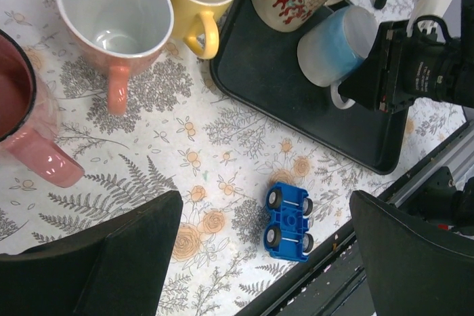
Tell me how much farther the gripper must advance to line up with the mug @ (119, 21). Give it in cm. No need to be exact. about 22cm
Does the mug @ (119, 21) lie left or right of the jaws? left
